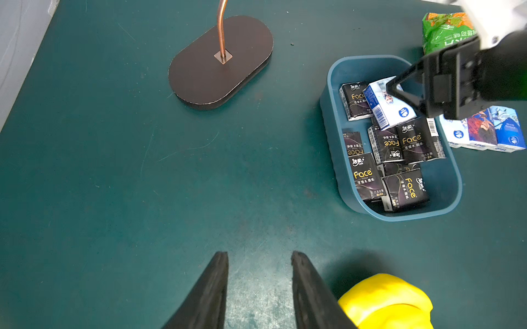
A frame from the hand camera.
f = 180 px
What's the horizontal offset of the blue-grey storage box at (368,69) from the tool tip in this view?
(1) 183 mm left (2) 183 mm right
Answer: 2
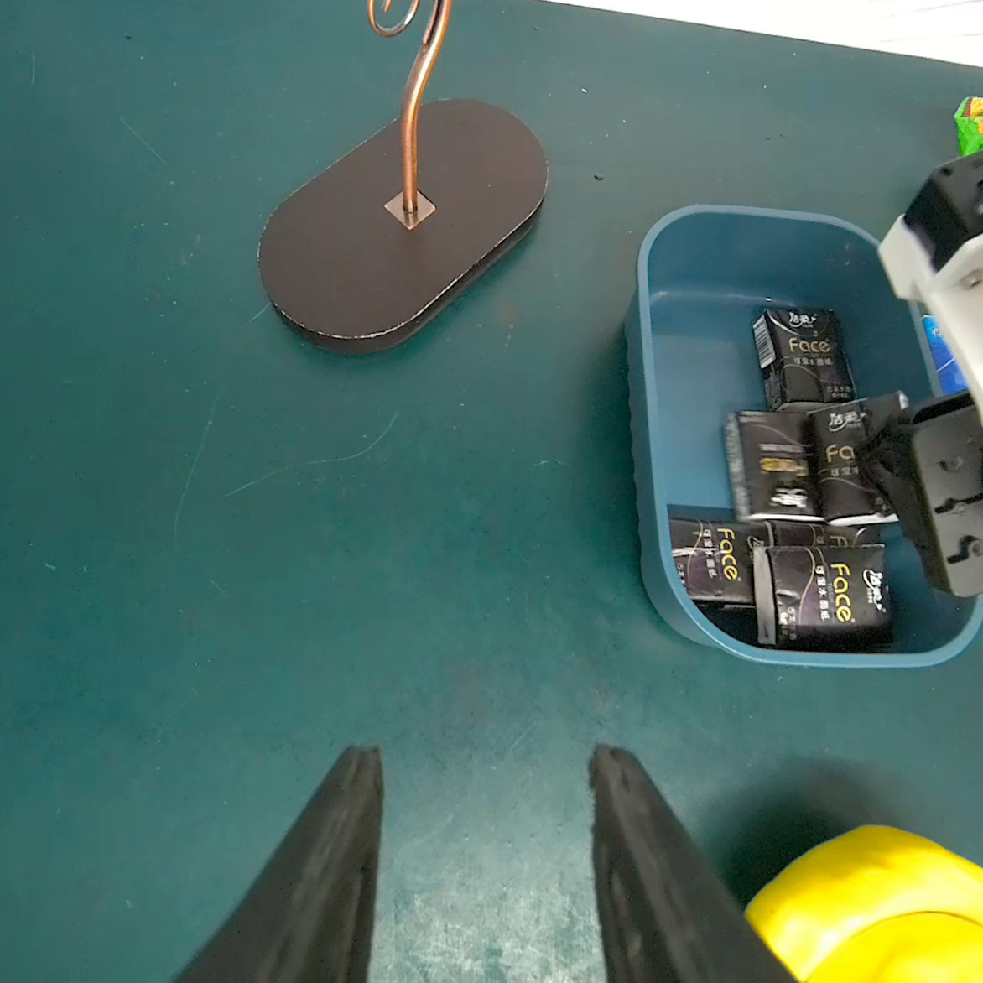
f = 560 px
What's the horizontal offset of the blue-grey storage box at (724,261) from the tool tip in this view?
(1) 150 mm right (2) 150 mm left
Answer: 1
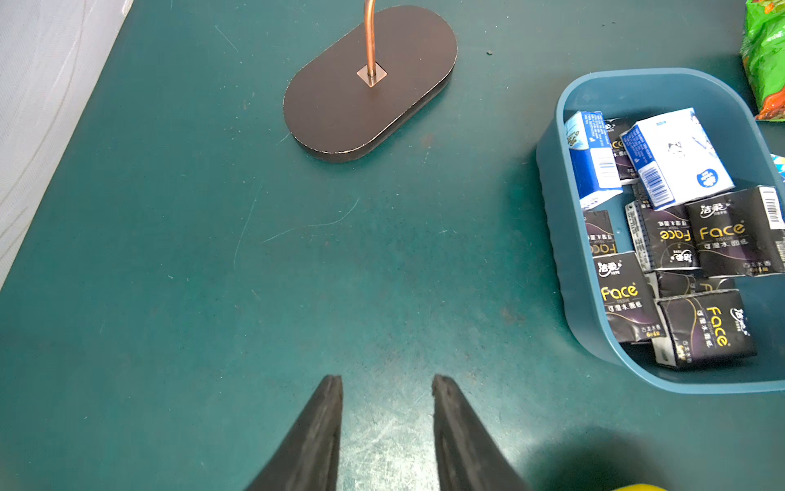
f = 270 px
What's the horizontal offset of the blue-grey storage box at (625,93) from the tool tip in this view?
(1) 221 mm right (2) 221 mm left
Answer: 1
